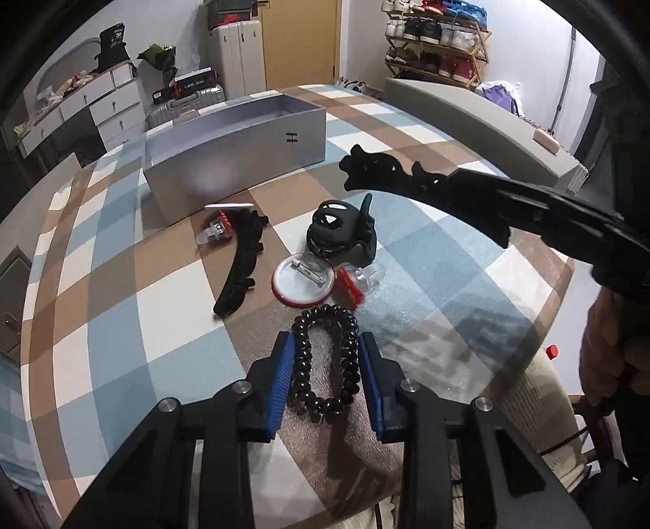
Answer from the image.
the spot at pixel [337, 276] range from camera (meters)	0.160
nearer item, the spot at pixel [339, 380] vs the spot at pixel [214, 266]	spot at pixel [339, 380]
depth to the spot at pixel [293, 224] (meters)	0.200
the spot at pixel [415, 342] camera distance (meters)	0.145
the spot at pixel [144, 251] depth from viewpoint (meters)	0.184
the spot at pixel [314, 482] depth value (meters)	0.098
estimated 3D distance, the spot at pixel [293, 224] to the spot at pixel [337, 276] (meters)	0.068
